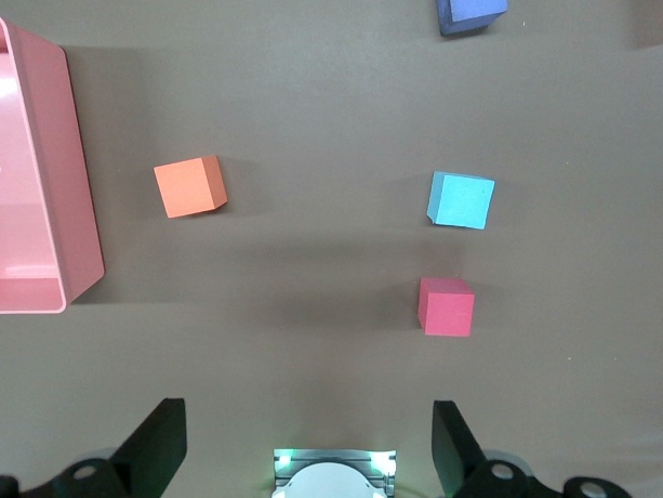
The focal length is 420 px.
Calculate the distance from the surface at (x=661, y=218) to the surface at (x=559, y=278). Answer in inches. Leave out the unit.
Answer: 6.0
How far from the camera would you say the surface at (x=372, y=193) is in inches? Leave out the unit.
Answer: 21.8
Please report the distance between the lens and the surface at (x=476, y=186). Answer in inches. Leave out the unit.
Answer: 19.2
